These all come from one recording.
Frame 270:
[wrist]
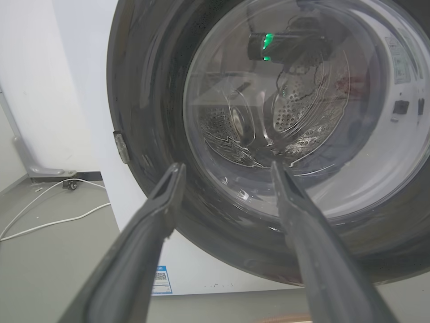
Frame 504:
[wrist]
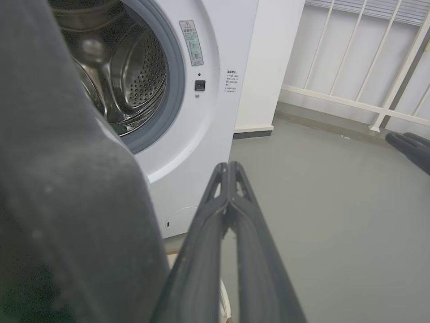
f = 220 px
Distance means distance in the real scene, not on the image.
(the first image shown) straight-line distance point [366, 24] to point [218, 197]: 13 inches
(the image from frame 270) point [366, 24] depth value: 11 inches
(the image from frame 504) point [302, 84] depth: 68 inches
